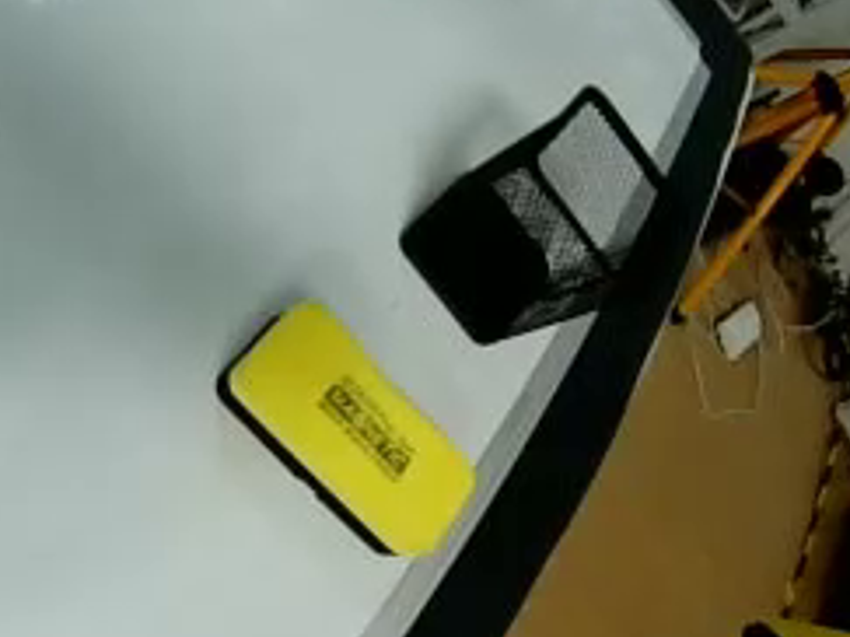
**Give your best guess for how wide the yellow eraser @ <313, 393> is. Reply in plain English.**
The yellow eraser @ <313, 393> is approximately 5.2 centimetres in width.

